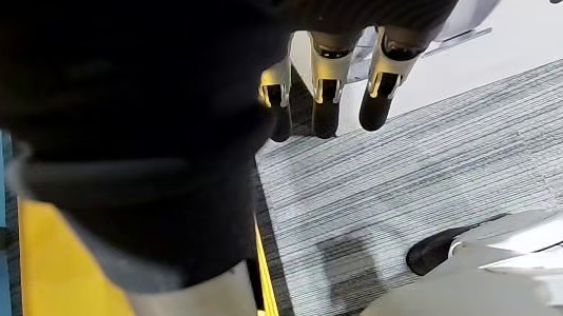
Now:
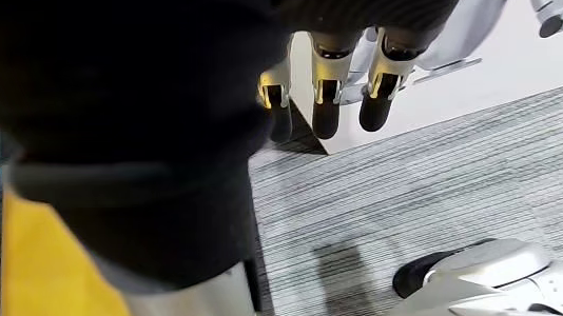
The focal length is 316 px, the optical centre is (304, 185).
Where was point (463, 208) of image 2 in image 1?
[475, 182]
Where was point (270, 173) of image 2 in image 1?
[278, 158]
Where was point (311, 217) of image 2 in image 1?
[321, 200]
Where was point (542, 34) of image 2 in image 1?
[552, 0]
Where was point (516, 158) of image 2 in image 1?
[527, 130]
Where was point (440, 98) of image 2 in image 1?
[449, 72]
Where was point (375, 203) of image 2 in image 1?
[386, 183]
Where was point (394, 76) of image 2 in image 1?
on the gripper
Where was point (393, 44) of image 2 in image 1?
on the gripper
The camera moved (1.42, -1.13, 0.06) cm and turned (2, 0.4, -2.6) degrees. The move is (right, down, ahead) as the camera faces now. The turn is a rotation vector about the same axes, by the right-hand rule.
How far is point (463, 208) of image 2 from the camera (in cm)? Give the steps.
In image 1: (475, 182)
Lens distortion: small
With the camera's turn undone = (475, 182) rotated by (-2, -0.4, 2.6) degrees = (472, 201)
Disparity in x = 472 - 463 = 9 px, too small to triangulate
Estimated depth ≈ 53.1 cm
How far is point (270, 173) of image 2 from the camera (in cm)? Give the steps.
In image 1: (278, 158)
Lens distortion: small
With the camera's turn undone = (278, 158) rotated by (-2, -0.4, 2.6) degrees = (277, 168)
Disparity in x = 277 - 270 = 7 px, too small to triangulate
Estimated depth ≈ 66.8 cm
